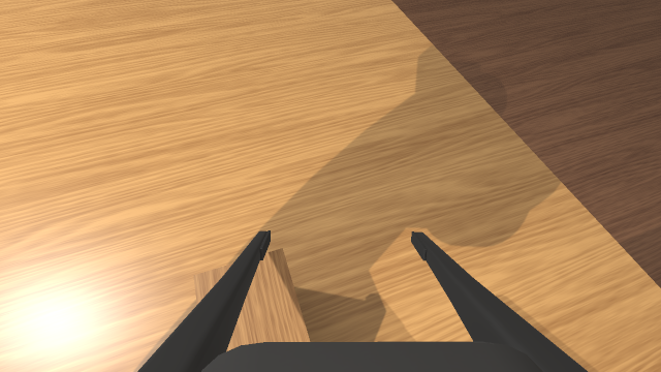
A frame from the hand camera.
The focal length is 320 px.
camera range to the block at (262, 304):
155 millimeters.
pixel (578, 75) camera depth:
1470 millimeters.
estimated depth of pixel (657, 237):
1014 millimeters.
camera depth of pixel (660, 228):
1032 millimeters.
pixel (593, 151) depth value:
1209 millimeters.
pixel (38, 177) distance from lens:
267 millimeters.
